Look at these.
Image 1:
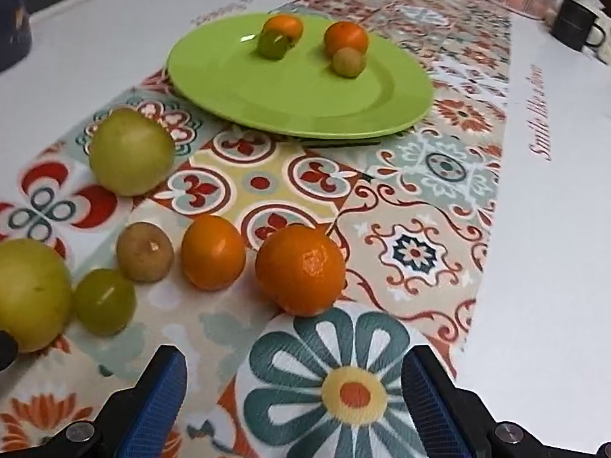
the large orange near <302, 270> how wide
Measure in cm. 3.9
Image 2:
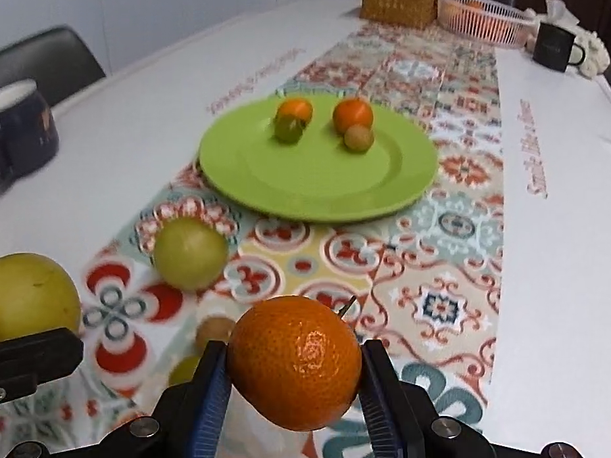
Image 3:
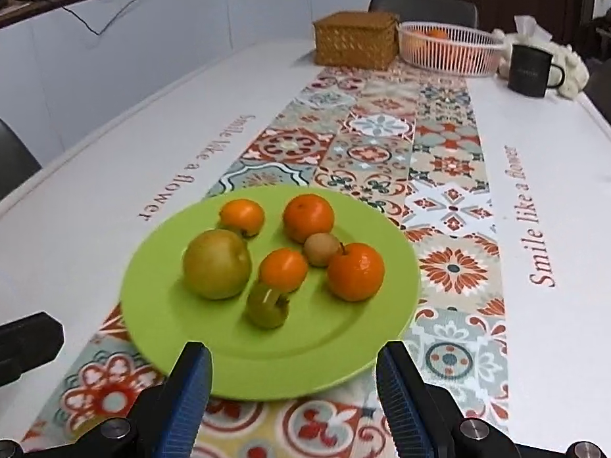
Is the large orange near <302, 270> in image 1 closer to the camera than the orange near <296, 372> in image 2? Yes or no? no
